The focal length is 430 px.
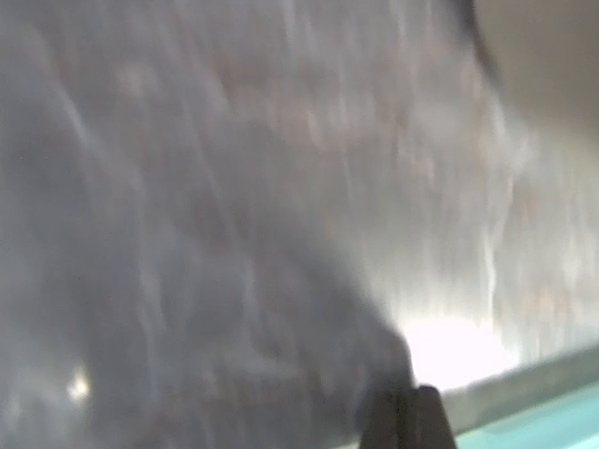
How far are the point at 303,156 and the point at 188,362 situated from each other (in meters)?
0.042

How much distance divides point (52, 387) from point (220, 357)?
0.026 meters

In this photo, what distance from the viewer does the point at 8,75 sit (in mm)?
71

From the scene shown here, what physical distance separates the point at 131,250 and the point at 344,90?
0.147ft

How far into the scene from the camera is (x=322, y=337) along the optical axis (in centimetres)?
9.3

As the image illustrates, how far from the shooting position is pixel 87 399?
0.292 ft

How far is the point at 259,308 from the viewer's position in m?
0.089

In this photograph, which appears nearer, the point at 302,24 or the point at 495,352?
the point at 302,24

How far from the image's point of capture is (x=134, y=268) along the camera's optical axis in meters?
0.083

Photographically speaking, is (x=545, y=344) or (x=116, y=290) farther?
(x=545, y=344)

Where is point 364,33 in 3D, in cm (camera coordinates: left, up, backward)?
(-1.2, 3.3, -7.6)

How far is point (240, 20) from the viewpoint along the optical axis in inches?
2.86

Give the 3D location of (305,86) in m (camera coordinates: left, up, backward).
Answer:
(-0.001, 0.023, -0.077)

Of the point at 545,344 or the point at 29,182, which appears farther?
the point at 545,344

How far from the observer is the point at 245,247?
0.278 ft

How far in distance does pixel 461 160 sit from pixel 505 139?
1.1 centimetres

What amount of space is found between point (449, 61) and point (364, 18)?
0.062 ft

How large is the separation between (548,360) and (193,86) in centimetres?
10.4

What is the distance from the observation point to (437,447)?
0.078 meters

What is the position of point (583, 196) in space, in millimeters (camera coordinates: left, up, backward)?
(-69, 6, -94)

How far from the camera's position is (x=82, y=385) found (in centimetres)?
8.8
